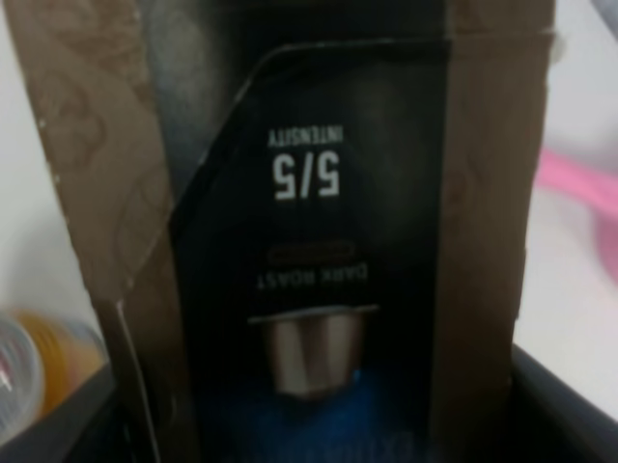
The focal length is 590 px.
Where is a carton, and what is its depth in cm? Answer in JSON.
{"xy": [293, 178], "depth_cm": 8.0}
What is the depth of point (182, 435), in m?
0.094
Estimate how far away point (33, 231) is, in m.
0.337
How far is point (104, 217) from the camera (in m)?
0.080
